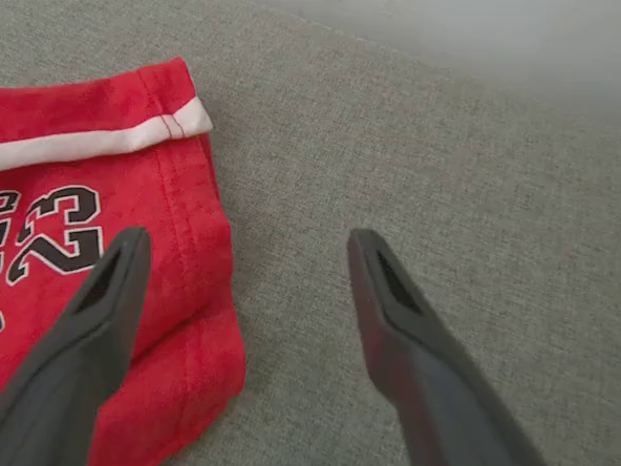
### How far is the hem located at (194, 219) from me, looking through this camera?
18 cm.

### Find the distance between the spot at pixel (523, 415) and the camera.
19 cm.

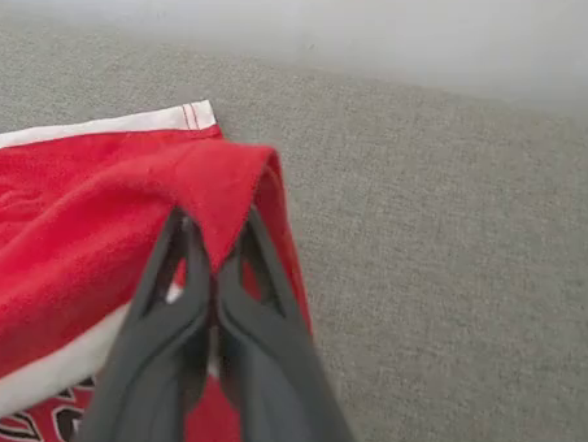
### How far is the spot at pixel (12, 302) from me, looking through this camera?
13 cm.

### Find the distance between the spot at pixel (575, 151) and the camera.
38 cm.

